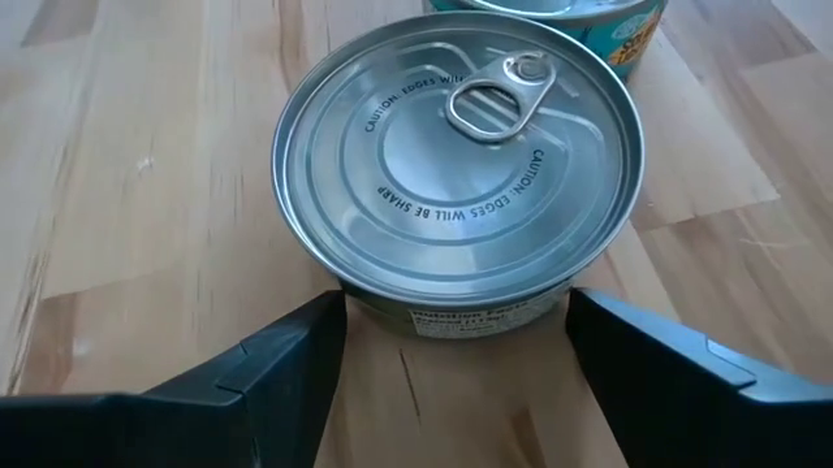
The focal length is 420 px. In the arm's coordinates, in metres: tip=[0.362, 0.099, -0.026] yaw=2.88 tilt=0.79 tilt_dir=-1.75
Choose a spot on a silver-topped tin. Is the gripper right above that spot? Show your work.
Silver-topped tin: pixel (456, 220)
Spot straight below the gripper: (465, 306)
Offset right in the picture: about -0.001 m
Offset up in the picture: about 0.009 m
Picture right, in the arm's axes = (cos(yaw), sin(yaw)) = (cos(2.88), sin(2.88)) = (-0.966, 0.259)
Picture up, in the arm's axes = (-sin(yaw), cos(yaw)) = (-0.259, -0.966)
Move = offset right * picture right + offset up * picture up = -0.001 * (-0.966, 0.259) + 0.009 * (-0.259, -0.966) = (-0.001, -0.009) m
Goal = tip + move = (0.362, 0.099) + (-0.001, -0.009) = (0.361, 0.090) m
Distance to move = sqrt((-0.001)^2 + (-0.009)^2) = 0.009 m
Lined up (within 0.02 m)? 0.009 < 0.02, so yes
